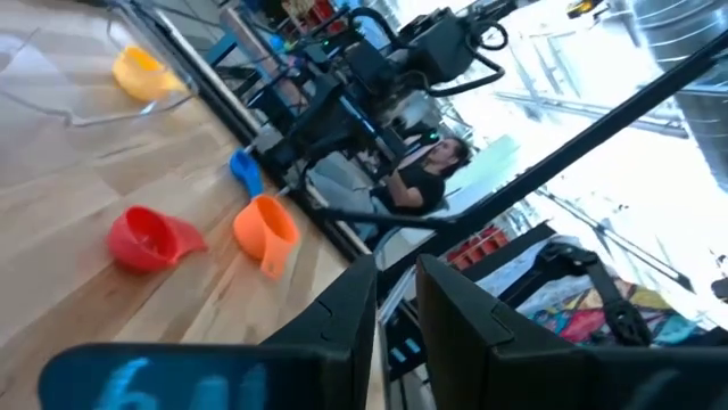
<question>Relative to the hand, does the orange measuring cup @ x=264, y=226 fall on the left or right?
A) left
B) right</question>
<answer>A) left</answer>
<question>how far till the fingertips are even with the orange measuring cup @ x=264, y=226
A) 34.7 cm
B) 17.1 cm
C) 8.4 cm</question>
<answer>A) 34.7 cm</answer>
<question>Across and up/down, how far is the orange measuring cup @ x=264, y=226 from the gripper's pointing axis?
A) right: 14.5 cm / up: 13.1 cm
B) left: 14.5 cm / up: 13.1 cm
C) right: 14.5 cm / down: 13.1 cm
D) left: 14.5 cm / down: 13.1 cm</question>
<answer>D) left: 14.5 cm / down: 13.1 cm</answer>
